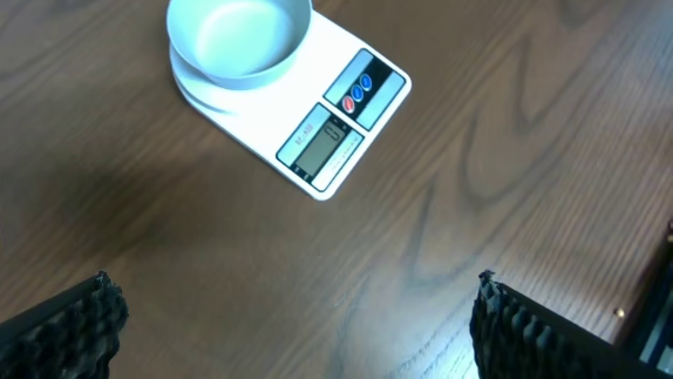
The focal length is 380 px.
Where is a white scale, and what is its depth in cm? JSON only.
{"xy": [310, 120], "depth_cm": 35.1}
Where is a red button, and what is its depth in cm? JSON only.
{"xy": [348, 103], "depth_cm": 35.8}
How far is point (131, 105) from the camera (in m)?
0.381
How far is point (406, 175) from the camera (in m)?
0.358
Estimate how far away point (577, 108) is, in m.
0.376
